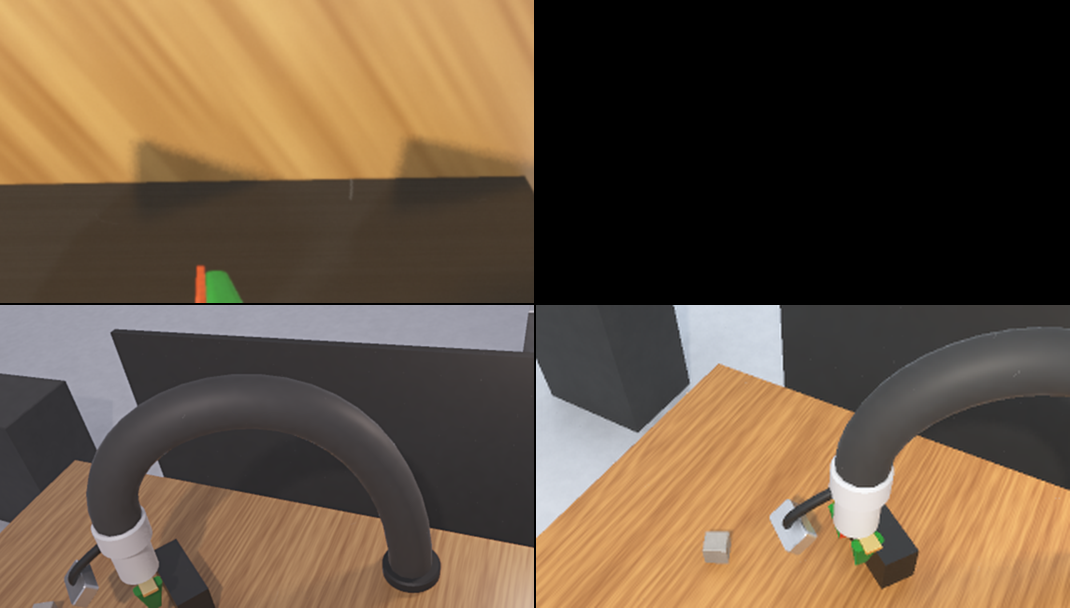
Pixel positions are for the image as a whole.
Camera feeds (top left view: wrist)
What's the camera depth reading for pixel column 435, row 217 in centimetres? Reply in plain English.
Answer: 15 cm from the camera.
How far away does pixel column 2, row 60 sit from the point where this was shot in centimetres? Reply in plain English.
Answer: Pixel column 2, row 60 sits about 14 cm away.
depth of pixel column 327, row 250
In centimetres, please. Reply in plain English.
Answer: It's about 14 cm away.
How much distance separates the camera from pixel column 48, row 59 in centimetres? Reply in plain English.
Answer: Roughly 14 cm from the viewpoint.
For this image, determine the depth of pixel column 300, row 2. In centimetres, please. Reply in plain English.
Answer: That's 14 cm.
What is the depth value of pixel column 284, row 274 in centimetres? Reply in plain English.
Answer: It's 14 cm away.
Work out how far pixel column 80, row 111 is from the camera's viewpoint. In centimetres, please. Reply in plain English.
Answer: 14 cm or so.
